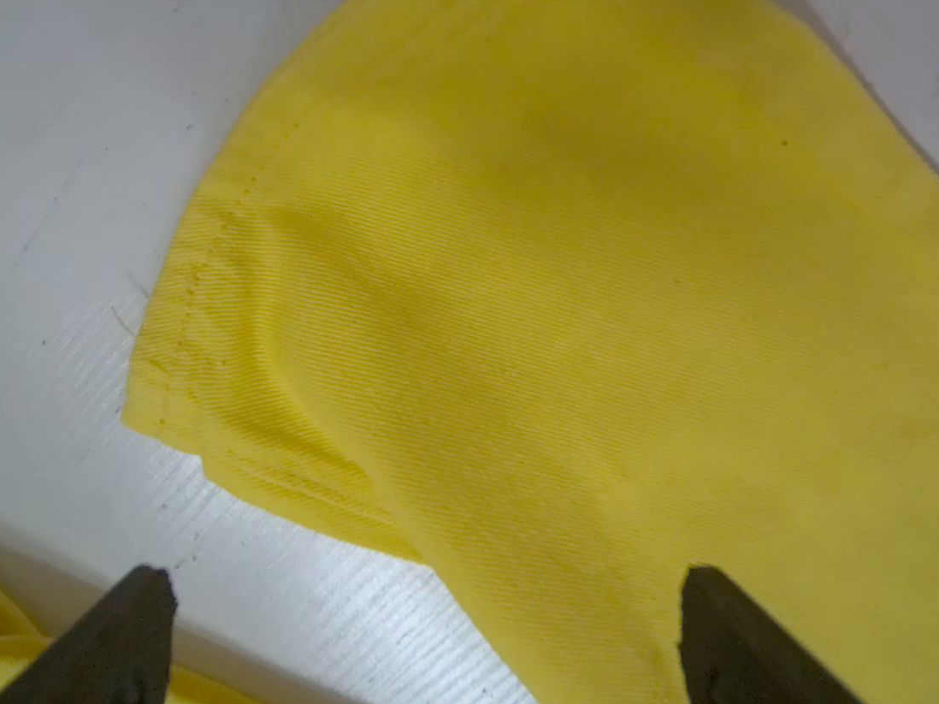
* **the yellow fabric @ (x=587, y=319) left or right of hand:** right
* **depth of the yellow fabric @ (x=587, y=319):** 6 inches
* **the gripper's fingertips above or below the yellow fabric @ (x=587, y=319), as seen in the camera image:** below
